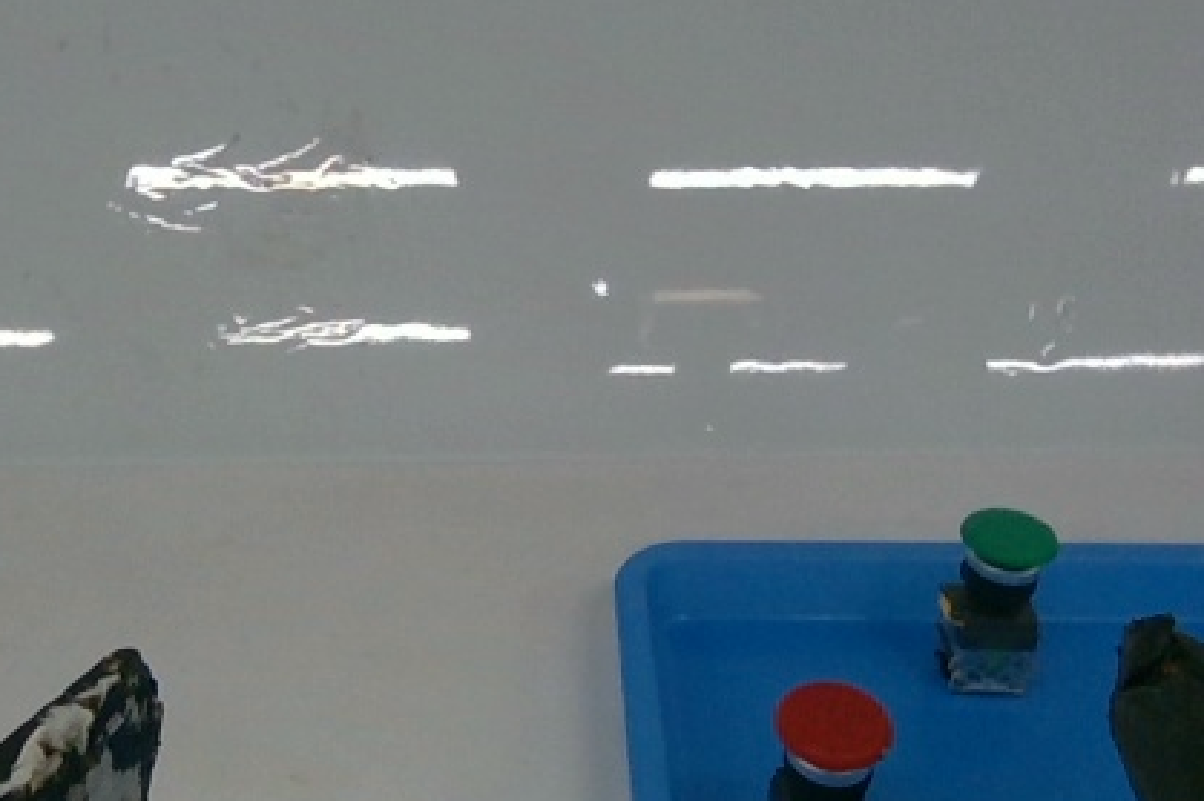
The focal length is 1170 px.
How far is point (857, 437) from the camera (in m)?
0.684
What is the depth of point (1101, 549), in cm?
53.8
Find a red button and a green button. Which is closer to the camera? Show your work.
Red button: pixel (837, 727), depth: about 37.2 cm
Green button: pixel (1001, 538), depth: about 46.4 cm
Compare the depths: 37.2 < 46.4
Closer to the camera: red button
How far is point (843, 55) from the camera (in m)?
0.665
